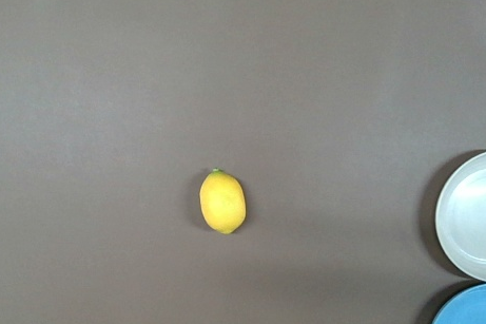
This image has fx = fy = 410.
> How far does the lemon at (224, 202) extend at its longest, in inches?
3.6 inches.
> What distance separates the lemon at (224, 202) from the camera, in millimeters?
558 millimeters.
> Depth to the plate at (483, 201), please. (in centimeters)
60.9 centimeters.
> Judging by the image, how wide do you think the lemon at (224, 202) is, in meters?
0.061 meters.
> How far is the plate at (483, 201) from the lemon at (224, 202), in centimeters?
39.8 centimeters.
